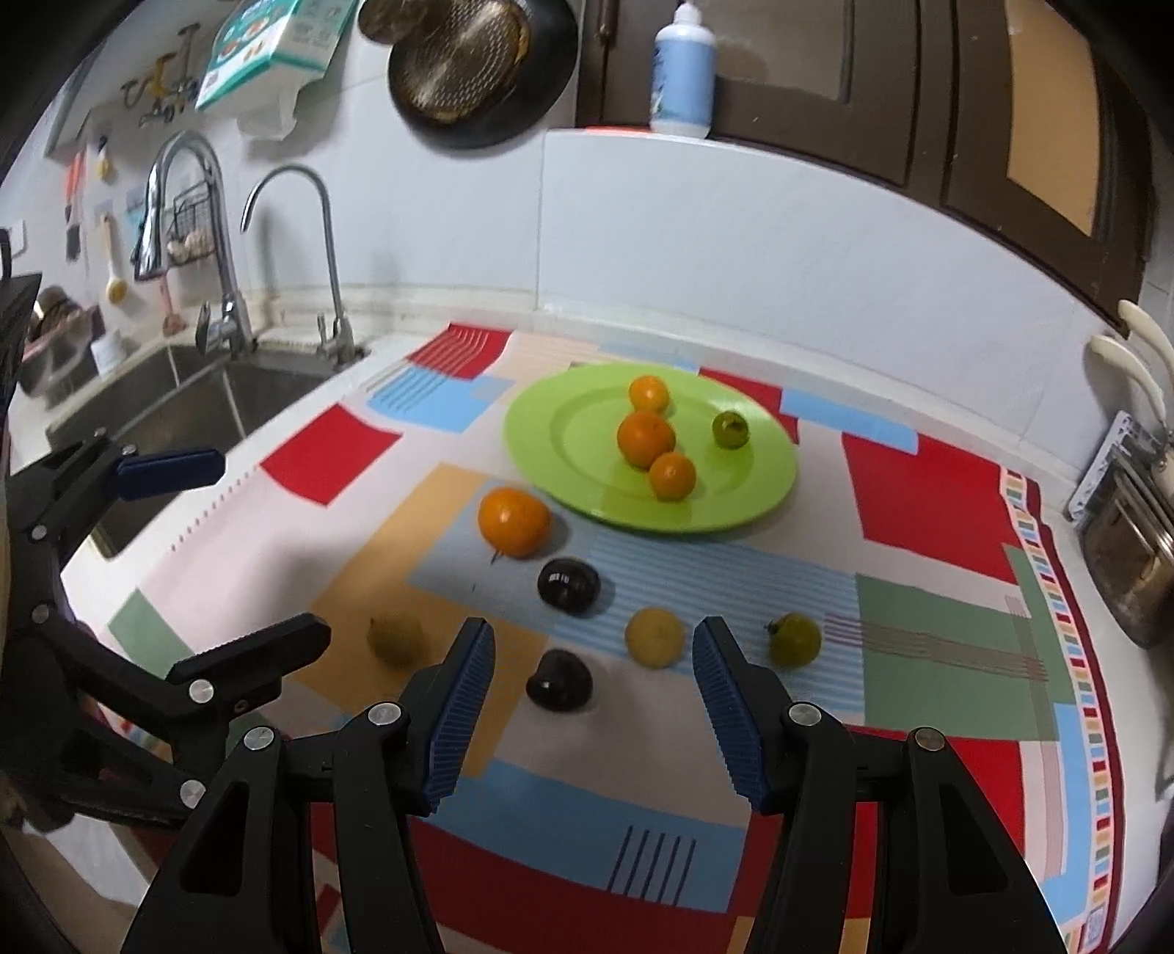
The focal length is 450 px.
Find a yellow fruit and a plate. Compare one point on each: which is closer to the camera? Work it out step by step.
Yellow fruit: pixel (654, 637), depth ≈ 19.3 cm
Plate: pixel (560, 425), depth ≈ 34.2 cm
Comparison: 19.3 < 34.2
Answer: yellow fruit
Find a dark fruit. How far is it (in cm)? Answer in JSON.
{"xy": [560, 684], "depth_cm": 17.2}
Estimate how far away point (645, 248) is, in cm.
38.7
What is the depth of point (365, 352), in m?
0.481
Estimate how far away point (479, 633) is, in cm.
11.1
